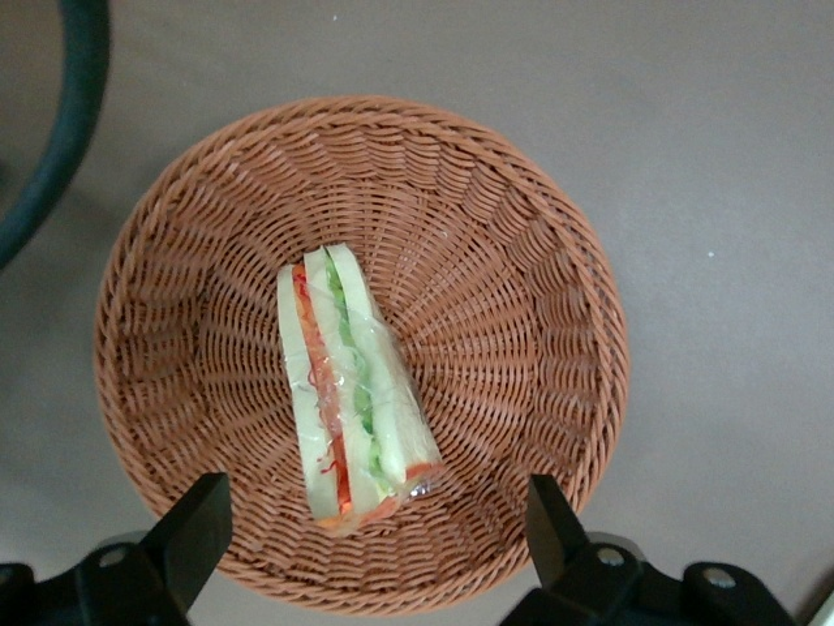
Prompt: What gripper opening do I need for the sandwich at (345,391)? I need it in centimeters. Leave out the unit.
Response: 6.0

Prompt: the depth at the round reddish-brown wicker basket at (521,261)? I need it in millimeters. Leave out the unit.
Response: 294

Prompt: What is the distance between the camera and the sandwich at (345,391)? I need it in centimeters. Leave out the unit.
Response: 24.0

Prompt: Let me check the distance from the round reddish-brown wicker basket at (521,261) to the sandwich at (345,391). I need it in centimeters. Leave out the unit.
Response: 12.8

